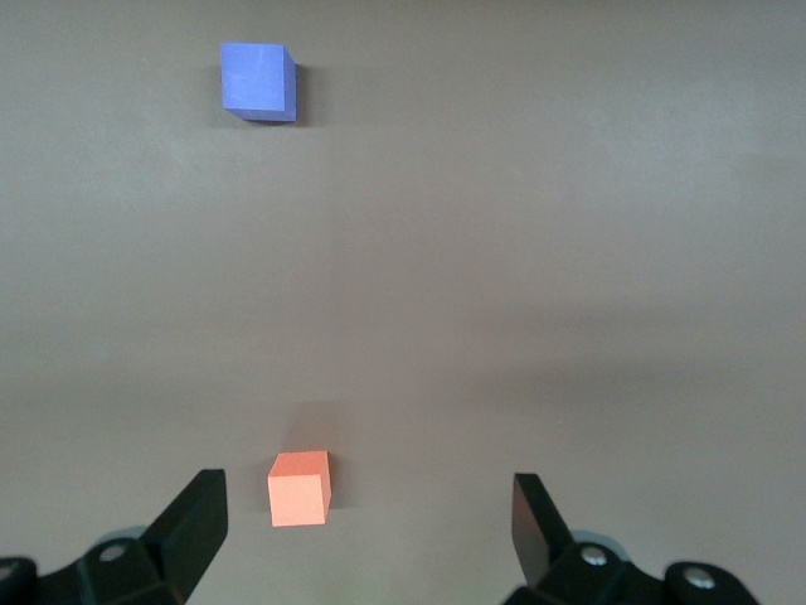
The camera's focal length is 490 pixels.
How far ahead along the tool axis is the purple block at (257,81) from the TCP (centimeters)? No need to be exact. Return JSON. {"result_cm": 33}
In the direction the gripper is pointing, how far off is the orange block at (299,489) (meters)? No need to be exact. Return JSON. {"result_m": 0.37}
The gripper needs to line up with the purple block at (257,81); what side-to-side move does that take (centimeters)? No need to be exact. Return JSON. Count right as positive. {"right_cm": -13}
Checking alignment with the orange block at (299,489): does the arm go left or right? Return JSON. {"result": "left"}
